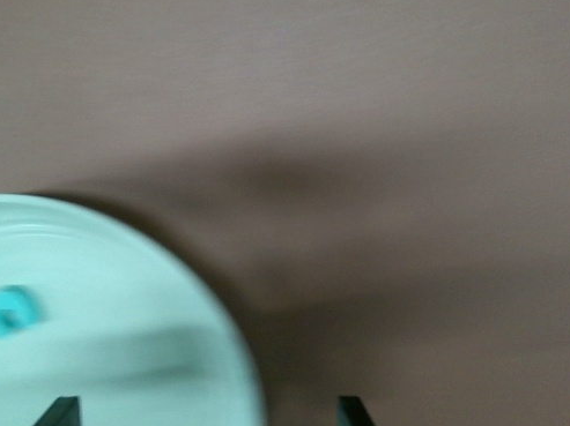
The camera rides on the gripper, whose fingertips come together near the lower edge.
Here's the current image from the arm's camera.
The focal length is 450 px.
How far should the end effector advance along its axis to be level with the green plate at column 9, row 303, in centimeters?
I'd say 3.8 cm.
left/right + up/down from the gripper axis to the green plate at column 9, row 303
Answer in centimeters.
Shift 9.2 cm to the left and 3.0 cm up.
